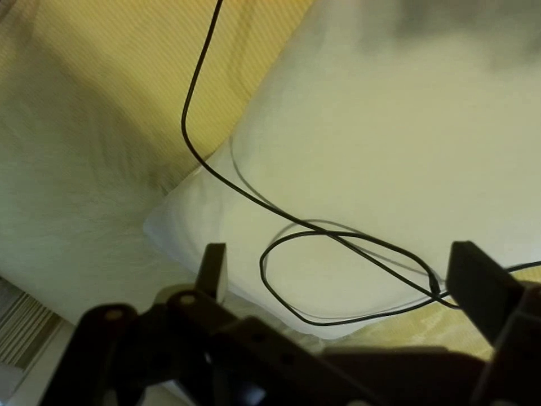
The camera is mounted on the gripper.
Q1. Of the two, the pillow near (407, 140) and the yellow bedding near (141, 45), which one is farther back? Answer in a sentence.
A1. I'd go with the yellow bedding.

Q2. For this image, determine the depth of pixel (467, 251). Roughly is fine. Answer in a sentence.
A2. I'd say 15 cm.

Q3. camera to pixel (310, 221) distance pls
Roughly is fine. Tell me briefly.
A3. Around 48 cm.

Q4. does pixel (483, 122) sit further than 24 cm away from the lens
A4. Yes.

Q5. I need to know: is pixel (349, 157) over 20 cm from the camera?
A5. Yes.

